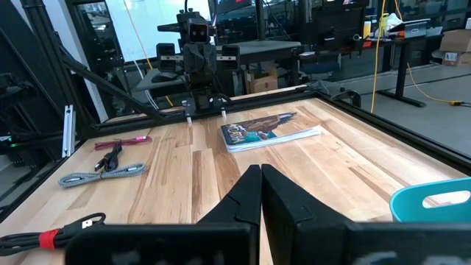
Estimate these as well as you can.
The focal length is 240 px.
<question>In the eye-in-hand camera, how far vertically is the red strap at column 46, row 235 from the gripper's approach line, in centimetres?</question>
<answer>down 18</answer>
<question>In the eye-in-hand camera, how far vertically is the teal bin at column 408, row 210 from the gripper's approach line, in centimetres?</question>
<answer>down 10</answer>
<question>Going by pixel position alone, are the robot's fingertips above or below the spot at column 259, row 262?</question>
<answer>above</answer>
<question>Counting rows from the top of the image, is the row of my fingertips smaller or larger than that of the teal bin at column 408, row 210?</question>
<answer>smaller</answer>
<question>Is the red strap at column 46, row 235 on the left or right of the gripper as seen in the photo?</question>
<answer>left</answer>
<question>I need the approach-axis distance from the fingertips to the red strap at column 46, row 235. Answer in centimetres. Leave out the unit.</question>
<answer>14</answer>
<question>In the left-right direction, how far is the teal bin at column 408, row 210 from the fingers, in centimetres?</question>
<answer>right 16</answer>
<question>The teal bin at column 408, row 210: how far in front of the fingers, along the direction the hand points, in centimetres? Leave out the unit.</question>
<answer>10</answer>
